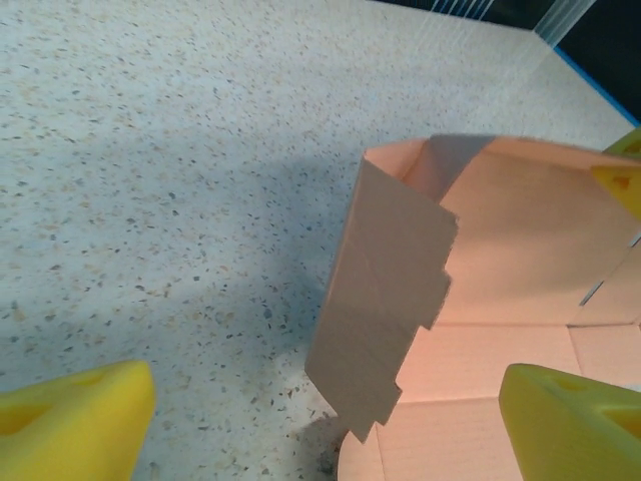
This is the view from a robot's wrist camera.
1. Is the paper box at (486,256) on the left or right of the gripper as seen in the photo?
That's right.
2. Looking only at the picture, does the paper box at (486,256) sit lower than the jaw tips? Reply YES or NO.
NO.
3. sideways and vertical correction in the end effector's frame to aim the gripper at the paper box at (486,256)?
You'd move 8.2 centimeters to the right and 2.5 centimeters down.
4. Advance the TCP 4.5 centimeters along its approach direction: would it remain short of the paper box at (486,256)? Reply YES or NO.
YES
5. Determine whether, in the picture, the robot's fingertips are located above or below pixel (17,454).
In the picture, the robot's fingertips are above pixel (17,454).
